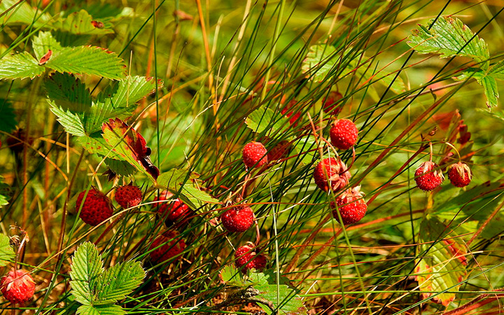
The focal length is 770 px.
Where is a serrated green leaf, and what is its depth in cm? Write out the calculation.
Pixel: (439, 261)
Endpoints: (435, 218), (444, 304)
Span in the image = sqrt((444 - 435)**2 + (304 - 218)**2) = 86 px
True span ~ 3.6 cm
Depth = focal length * true span / span in the image = 770 * 3.6 / 86 = 32.2 cm
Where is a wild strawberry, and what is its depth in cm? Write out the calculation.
Pixel: (331, 174)
Endpoints: (313, 174), (350, 174)
Span in the image = 350 - 313 = 37 px
True span ~ 1.2 cm
Depth = focal length * true span / span in the image = 770 * 1.2 / 37 = 25.0 cm
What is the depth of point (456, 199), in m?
0.332
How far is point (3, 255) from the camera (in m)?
0.272
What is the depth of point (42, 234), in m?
0.349
